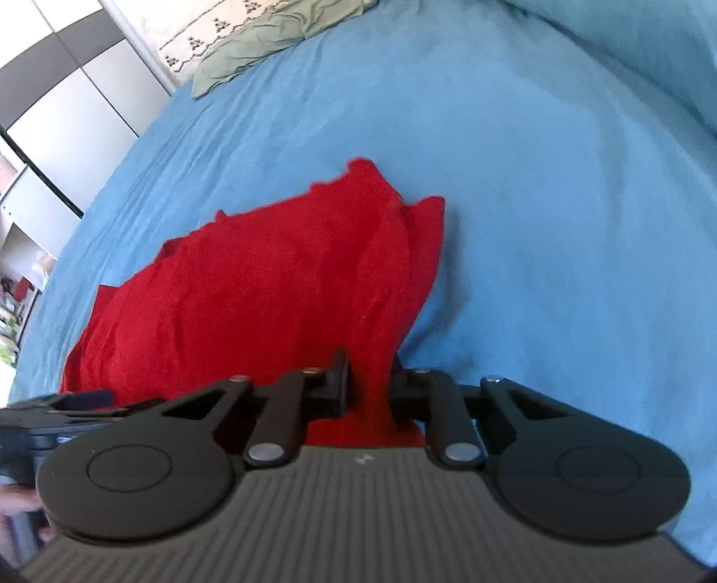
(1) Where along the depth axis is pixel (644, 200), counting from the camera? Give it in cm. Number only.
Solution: 13.4
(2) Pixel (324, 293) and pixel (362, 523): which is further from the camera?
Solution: pixel (324, 293)
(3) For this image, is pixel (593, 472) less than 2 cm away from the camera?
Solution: No
